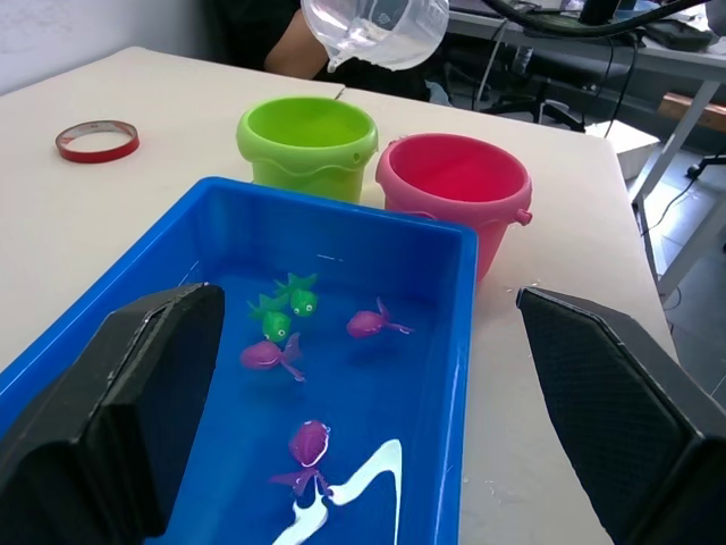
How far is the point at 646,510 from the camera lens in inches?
2.38

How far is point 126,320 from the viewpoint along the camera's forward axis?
0.07 m

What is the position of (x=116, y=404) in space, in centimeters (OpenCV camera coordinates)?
(-3.1, 1.6, 5.5)

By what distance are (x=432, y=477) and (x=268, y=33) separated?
88.2 centimetres

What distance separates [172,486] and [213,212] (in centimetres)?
26.9

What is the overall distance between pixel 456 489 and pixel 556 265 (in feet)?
0.95

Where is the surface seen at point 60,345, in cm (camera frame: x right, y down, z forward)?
(-14.2, 3.4, 20.7)

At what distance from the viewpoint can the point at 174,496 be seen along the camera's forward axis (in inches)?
2.75

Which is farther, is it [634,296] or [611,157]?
[611,157]

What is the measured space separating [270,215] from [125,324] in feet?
0.84

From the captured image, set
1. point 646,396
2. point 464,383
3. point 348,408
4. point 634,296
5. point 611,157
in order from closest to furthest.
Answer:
point 646,396, point 464,383, point 348,408, point 634,296, point 611,157

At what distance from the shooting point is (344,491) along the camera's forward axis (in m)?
0.22

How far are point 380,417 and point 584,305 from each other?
7.60 inches

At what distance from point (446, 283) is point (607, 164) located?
0.42 meters

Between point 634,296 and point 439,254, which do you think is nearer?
point 439,254

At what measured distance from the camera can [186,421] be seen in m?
0.07

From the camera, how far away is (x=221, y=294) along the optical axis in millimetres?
94

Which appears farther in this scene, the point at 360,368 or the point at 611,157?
the point at 611,157

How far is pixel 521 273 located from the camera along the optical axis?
15.25 inches

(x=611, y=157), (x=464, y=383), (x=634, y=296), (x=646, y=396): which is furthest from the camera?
(x=611, y=157)

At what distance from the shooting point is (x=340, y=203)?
1.014 feet

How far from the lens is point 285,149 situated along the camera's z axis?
1.099 feet

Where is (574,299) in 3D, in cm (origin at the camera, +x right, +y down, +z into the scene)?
(4.0, 0.5, 8.3)
